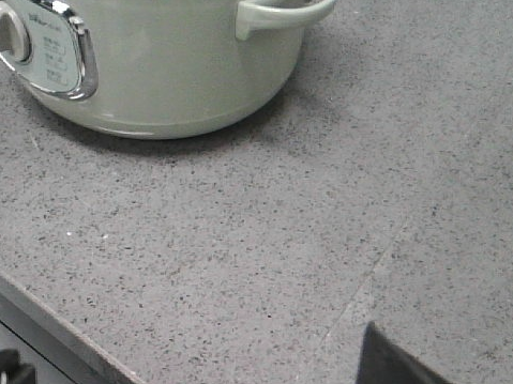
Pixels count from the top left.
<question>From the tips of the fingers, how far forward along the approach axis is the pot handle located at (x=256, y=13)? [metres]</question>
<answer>0.241 metres.</answer>
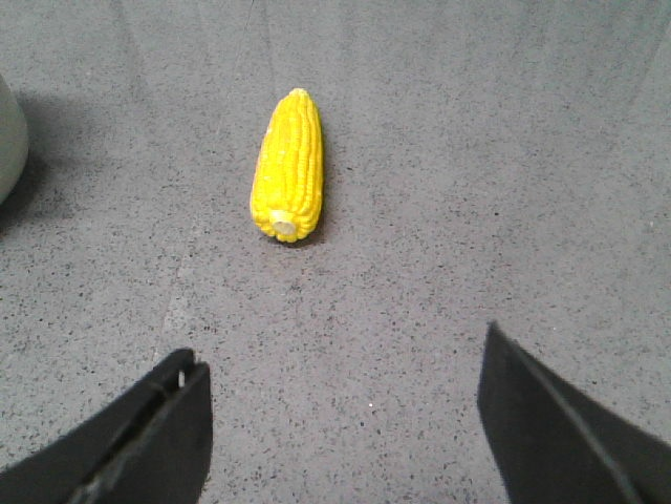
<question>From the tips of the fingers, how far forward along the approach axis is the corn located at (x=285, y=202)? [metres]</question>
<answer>0.245 metres.</answer>
